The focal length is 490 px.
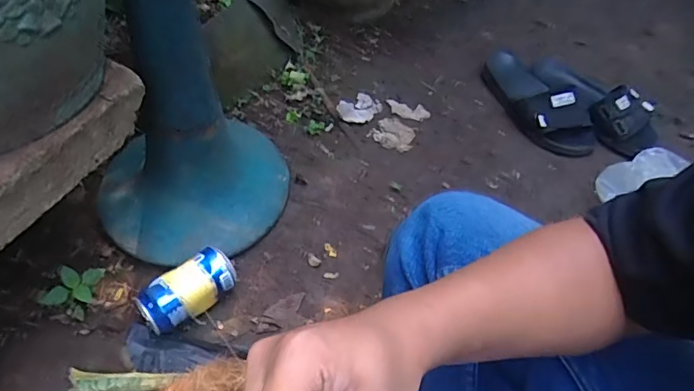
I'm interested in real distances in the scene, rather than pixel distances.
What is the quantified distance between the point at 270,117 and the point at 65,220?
0.357 metres

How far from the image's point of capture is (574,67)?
103.2 centimetres

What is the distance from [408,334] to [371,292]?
0.408 m

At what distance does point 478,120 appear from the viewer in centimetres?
91.1

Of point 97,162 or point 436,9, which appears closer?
point 97,162

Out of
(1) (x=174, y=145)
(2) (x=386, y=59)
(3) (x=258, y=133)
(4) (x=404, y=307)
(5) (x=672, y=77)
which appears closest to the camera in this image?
(4) (x=404, y=307)

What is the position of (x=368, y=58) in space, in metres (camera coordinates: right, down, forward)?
(0.043, -0.274, 0.975)

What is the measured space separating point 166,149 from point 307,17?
44.7 centimetres

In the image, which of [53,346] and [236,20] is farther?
[236,20]

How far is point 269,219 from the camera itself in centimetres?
69.8

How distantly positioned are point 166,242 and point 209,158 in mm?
132

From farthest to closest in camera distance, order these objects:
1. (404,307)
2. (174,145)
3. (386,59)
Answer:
(386,59) > (174,145) > (404,307)

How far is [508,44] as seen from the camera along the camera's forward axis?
3.654 ft

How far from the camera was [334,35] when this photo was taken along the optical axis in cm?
98.5

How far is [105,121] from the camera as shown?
452 mm

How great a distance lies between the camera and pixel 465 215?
46.7 cm

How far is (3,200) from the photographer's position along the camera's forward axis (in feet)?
1.275

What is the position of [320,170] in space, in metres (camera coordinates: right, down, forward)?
(-0.043, -0.040, 0.795)

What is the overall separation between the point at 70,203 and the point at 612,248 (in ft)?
2.207

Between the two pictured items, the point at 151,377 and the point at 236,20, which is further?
the point at 236,20

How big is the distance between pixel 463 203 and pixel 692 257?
20.5 centimetres

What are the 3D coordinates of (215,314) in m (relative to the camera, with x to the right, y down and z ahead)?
(-0.169, 0.152, 0.625)

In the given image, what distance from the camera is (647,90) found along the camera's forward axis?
3.354ft
